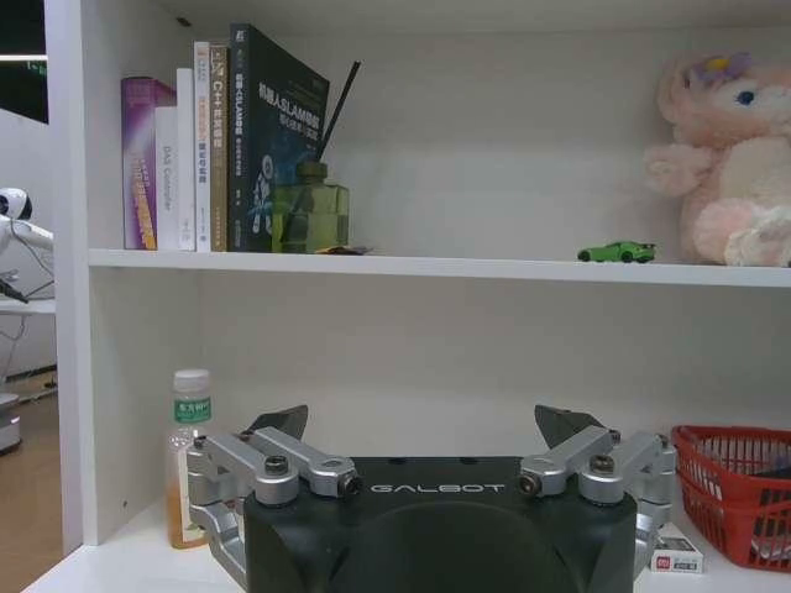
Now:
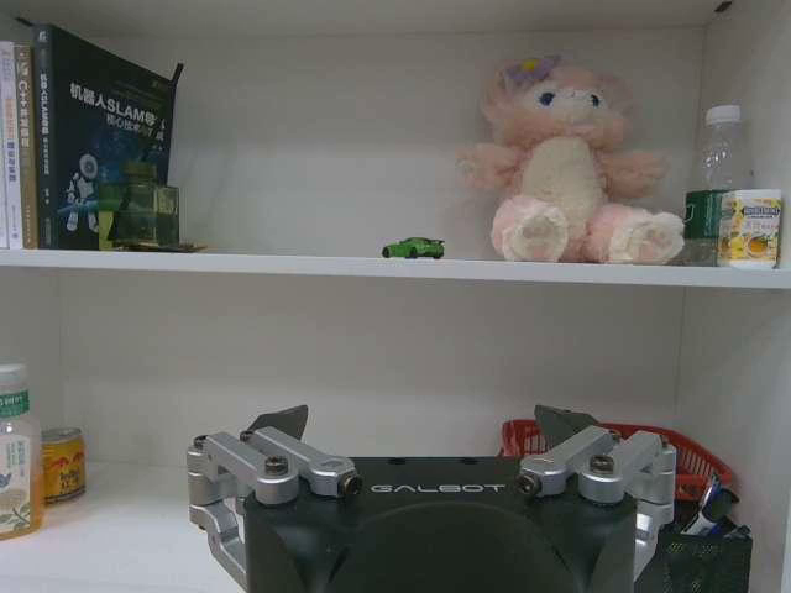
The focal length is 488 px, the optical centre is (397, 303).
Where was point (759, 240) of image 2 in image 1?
out of view
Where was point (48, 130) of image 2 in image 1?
[242, 130]
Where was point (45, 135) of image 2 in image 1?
[238, 135]
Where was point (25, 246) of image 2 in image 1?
[213, 249]
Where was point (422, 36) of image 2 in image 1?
[589, 34]
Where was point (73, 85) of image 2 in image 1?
[260, 85]
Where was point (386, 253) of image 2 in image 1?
[584, 257]
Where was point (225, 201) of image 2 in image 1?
[377, 203]
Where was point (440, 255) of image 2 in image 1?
[650, 259]
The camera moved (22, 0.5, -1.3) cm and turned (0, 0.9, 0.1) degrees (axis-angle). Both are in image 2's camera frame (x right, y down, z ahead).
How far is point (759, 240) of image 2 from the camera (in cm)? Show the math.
Same point in image 1: out of view, so can't triangulate
Depth ≈ 48.9 cm
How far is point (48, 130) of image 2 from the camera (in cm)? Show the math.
Same point in image 1: (242, 130)
Lens distortion: small
Corrected for the turn = (242, 130) rotated by (0, -0.9, -0.1) degrees = (233, 129)
Disparity in x = 233 - 48 = 185 px
Pixels from centre = 233 - 397 = -164 px
Depth = (focal length · move right - pixels from centre · move ahead) / disparity = (488 · 22 - (-164) · (-1.3)) / 185 = (10736 - 213.2) / 185 = 10522.8 / 185 = 56.9 cm
